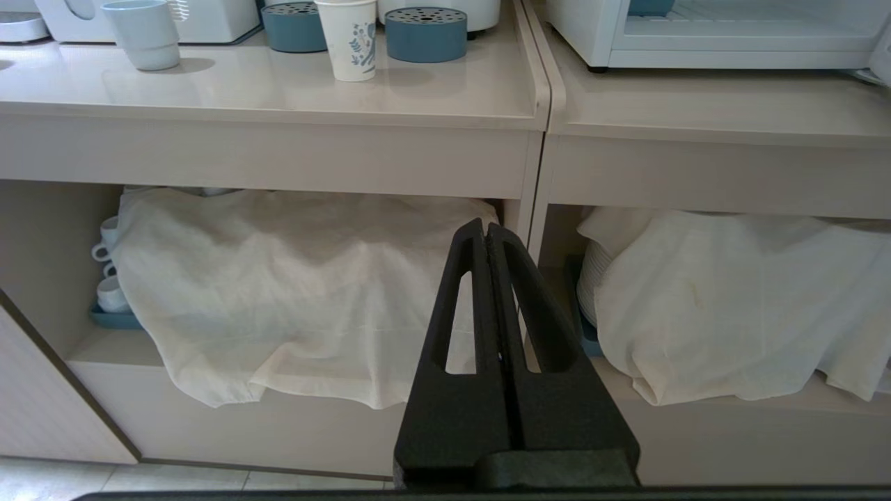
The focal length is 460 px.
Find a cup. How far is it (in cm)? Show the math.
Position in the image: (159, 39)
Endpoints: (116, 42), (174, 23)
Apparent size = sqrt((174 - 116)^2 + (42 - 23)^2) = 61 px
Physical size: about 7.3 cm
Distance from the camera = focal length * physical size / apparent size = 460 * 7.3 / 61 = 55.0 cm
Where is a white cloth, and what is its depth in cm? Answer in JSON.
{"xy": [280, 282], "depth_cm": 78.4}
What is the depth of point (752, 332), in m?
0.74
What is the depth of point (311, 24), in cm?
64.8
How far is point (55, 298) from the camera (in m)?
0.81
